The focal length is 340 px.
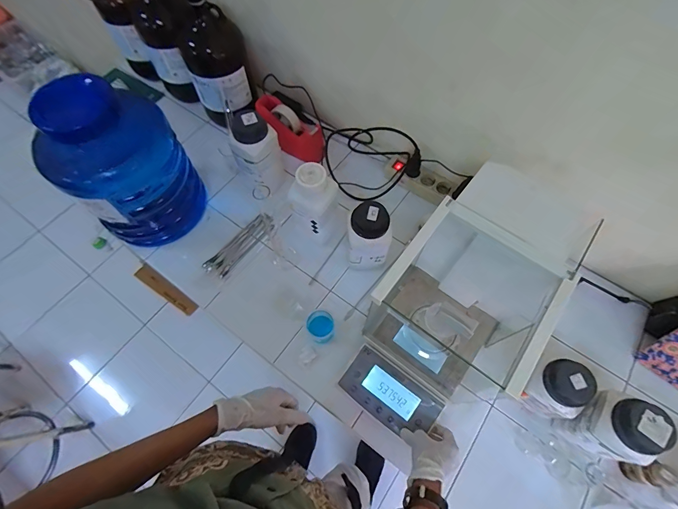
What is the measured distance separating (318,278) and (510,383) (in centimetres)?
46.8

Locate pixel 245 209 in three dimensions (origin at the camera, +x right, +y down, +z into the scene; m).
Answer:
(-0.257, -0.122, 0.941)

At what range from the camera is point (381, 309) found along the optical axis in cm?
70.3

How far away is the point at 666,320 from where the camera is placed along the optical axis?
2.313ft

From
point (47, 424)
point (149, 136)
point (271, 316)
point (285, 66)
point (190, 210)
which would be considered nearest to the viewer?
point (149, 136)

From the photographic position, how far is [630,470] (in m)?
0.601

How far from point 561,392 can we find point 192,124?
1107 millimetres

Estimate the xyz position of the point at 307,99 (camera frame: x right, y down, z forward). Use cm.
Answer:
(-8.9, -44.1, 98.2)

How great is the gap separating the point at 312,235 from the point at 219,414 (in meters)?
0.439

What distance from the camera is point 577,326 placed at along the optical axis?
0.736 metres

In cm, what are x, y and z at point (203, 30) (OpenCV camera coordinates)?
(-30.4, -50.2, 77.0)

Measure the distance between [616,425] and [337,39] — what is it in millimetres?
953

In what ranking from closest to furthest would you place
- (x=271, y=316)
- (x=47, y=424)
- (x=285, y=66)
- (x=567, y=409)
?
(x=567, y=409), (x=271, y=316), (x=285, y=66), (x=47, y=424)

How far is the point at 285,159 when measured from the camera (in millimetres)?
858

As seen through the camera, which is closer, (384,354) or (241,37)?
(384,354)

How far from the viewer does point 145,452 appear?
16.86 inches

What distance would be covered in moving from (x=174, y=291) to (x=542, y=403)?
137.1cm

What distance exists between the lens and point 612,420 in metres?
0.536

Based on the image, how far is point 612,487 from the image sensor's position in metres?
0.626

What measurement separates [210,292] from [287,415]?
371 mm

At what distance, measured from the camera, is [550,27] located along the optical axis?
2.121 feet

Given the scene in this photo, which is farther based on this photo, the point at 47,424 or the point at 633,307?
the point at 47,424

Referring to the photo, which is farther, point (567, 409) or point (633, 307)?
point (633, 307)
